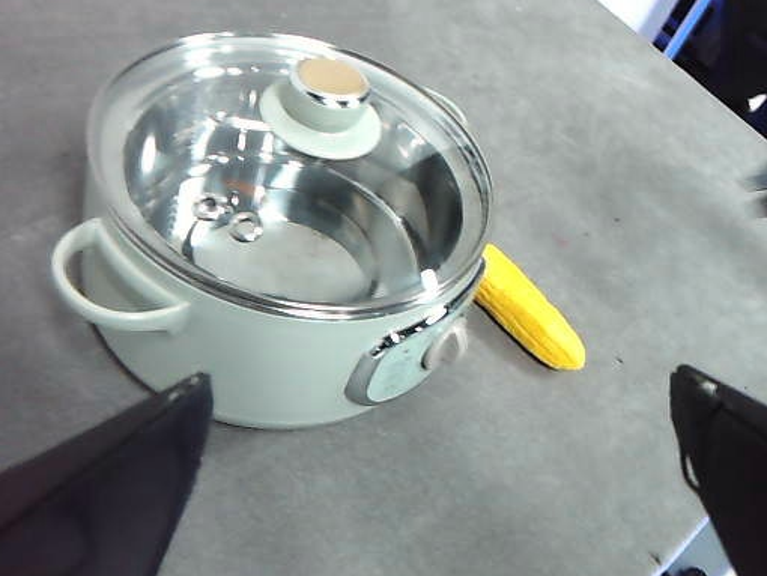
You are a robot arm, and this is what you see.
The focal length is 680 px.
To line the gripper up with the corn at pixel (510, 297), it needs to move five centimetres to the right.
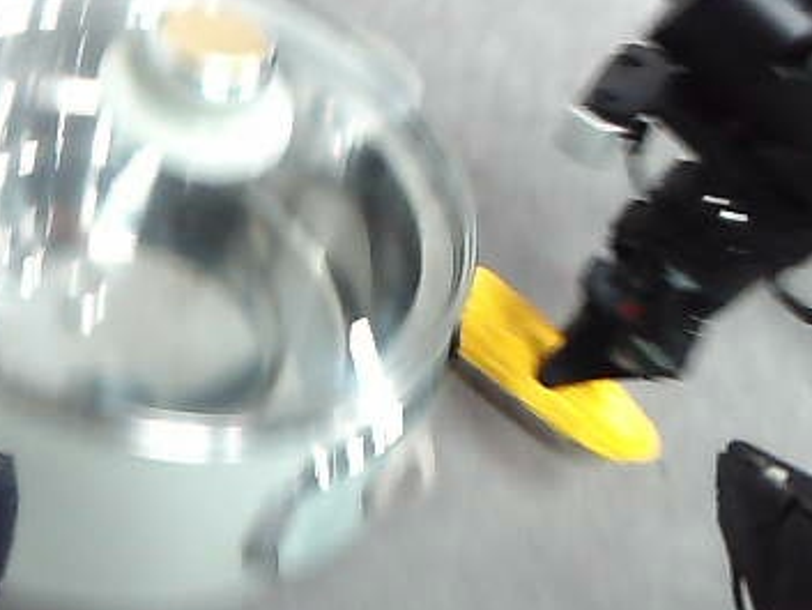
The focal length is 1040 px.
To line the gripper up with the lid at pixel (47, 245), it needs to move fifteen centimetres to the left.
